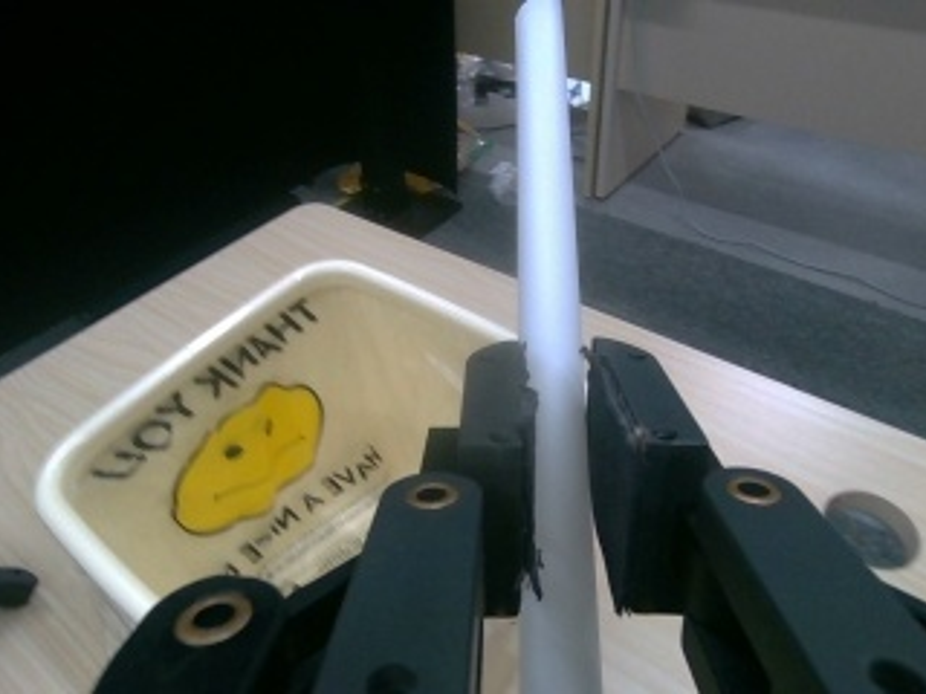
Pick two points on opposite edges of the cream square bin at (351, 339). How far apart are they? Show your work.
Actual span ≈ 15.8 cm
Edge pixels: (97, 580), (455, 311)
Span in pixels = √((455 − 97)² + (580 − 311)²) = 448 px
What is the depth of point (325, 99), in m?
1.585
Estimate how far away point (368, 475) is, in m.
0.372
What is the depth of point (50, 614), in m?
0.333
